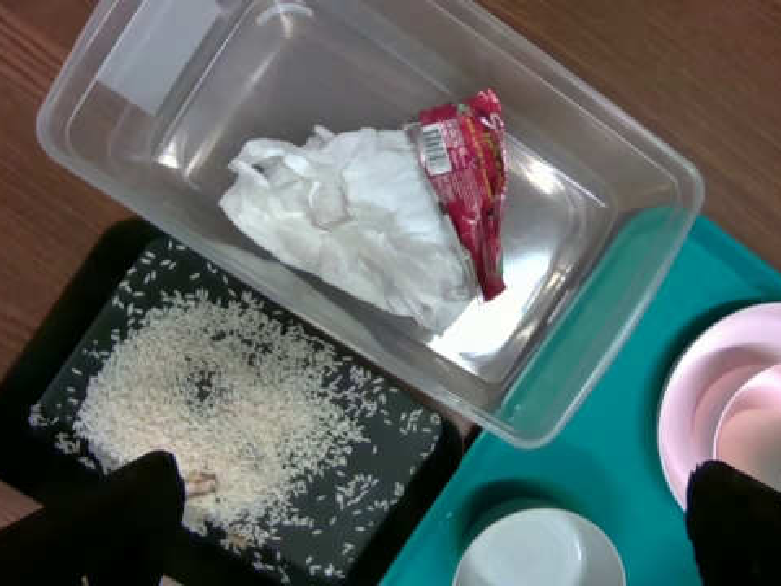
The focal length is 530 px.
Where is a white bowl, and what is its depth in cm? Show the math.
Position in the image: (542, 547)
Edges: (469, 546), (614, 546)
Size in the image = 614 - 469 = 145 px
True size ≈ 10.4 cm
Depth = focal length * true size / size in the image = 530 * 10.4 / 145 = 38.0 cm
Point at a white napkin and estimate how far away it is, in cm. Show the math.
Position in the image: (329, 201)
Edges: (243, 149), (460, 252)
Size in the image = sqrt((460 - 243)^2 + (252 - 149)^2) = 240 px
True size ≈ 15.2 cm
Depth = focal length * true size / size in the image = 530 * 15.2 / 240 = 33.6 cm
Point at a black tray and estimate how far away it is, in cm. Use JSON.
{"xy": [15, 453], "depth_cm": 35.5}
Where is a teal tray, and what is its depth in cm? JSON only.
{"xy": [593, 472], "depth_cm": 40.2}
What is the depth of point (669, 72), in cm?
39.8
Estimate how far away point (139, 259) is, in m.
0.361
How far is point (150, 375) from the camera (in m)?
0.366
